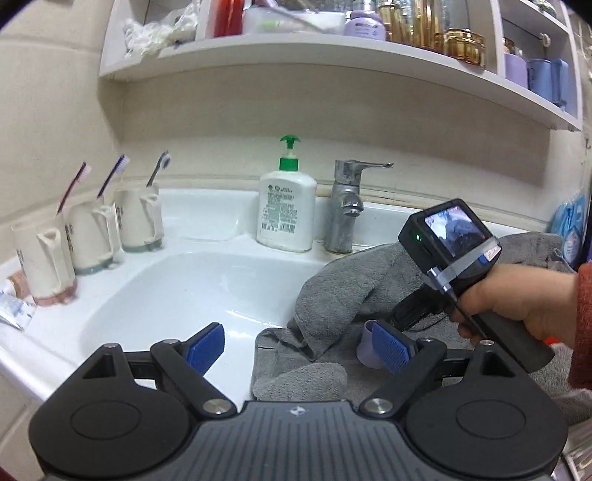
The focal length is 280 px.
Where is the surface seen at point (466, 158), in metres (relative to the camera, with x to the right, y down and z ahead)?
(0.321, -0.184, 0.437)

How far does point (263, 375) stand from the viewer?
1.187ft

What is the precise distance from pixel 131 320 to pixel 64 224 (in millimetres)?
153

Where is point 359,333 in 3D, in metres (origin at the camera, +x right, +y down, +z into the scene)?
(0.101, 0.128, 0.435)

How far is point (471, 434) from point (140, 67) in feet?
1.93

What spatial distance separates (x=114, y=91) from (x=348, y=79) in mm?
471

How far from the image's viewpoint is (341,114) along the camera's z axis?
444 millimetres

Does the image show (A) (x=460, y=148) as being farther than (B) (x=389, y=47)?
Yes

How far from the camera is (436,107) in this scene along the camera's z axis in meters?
0.41

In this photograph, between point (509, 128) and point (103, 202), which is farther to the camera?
point (509, 128)

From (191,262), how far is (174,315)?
9.0 centimetres

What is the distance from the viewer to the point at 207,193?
0.50m

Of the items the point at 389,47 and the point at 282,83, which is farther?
the point at 282,83

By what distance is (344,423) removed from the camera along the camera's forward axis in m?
0.05

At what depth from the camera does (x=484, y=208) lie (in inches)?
18.42

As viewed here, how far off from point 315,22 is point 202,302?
47.4cm

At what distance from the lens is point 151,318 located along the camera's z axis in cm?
33.7

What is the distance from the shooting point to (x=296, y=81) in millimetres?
429

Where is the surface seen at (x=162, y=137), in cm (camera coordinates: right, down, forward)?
(-27.7, -24.5, 49.2)

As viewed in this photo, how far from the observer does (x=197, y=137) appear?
1.604 feet

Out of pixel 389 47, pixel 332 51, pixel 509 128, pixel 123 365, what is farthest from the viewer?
pixel 509 128

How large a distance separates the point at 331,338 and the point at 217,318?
181 mm

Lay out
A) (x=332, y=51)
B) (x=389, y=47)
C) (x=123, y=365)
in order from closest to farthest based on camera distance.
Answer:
(x=123, y=365)
(x=389, y=47)
(x=332, y=51)
